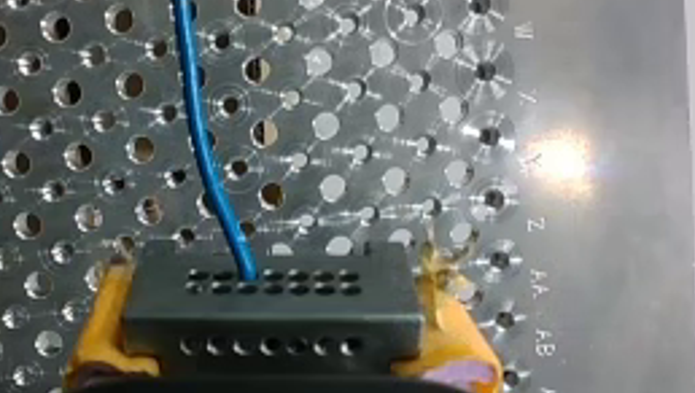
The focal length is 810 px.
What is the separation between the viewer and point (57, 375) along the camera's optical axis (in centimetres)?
27.4

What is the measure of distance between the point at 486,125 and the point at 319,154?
57 mm

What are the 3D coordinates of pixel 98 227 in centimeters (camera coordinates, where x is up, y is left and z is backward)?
(-1.0, 8.6, -27.3)

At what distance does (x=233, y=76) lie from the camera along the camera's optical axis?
0.892 ft

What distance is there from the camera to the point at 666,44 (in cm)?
28.2

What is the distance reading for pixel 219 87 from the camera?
272 millimetres

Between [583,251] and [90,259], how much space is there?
17.0 centimetres

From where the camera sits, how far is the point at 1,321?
27.5 centimetres

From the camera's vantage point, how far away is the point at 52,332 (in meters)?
0.277

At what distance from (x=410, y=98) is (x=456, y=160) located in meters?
0.026

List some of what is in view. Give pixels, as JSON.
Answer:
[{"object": "black connector", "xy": [268, 300]}]

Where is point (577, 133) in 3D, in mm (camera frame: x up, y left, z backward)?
(21, -76, -282)

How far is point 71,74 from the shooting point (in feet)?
0.857

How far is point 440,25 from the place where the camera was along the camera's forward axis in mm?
273

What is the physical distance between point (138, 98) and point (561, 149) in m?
0.142
